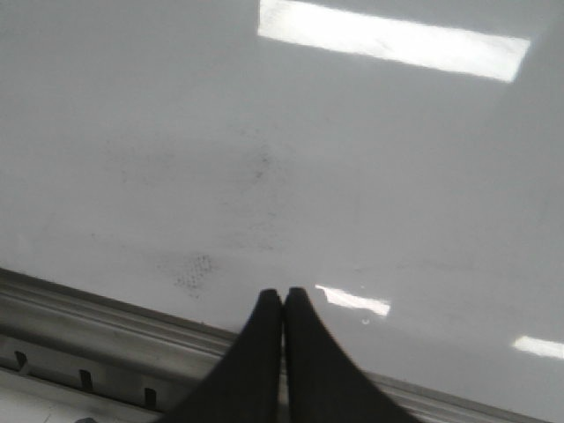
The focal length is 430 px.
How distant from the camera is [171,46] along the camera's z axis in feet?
0.53

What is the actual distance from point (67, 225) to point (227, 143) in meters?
0.07

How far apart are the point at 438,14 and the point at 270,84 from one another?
0.07 m

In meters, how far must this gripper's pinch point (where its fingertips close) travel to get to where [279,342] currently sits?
0.03

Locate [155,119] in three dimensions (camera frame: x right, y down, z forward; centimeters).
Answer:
(-4.8, -3.1, 16.1)

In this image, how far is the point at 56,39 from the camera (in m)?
0.16

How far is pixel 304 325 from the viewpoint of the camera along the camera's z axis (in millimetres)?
92

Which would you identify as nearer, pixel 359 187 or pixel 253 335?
pixel 253 335

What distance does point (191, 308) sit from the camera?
155 millimetres

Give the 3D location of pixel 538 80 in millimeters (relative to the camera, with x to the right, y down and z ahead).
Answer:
(92, -45, 160)

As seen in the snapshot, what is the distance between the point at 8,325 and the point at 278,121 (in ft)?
0.40

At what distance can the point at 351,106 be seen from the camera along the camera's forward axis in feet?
0.53

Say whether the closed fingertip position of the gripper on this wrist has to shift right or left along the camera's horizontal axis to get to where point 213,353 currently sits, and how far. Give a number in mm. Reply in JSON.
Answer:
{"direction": "left", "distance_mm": 26}

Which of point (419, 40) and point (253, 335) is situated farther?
point (419, 40)

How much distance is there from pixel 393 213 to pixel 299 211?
0.03 metres

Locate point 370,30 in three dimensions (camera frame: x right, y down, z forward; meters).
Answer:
(0.031, -0.064, 0.161)

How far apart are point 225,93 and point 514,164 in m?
0.11

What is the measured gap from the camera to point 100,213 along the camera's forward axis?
0.16 metres

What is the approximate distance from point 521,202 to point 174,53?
138mm

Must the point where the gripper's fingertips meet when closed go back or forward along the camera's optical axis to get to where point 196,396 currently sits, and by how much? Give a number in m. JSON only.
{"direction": "back", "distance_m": 0.049}

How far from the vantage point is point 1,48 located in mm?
163

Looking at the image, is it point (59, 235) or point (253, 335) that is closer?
point (253, 335)

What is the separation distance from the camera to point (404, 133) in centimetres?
15.9

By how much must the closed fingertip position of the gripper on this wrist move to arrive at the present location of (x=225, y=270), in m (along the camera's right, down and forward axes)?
(-0.023, -0.007, 0.040)

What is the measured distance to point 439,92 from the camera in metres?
0.16
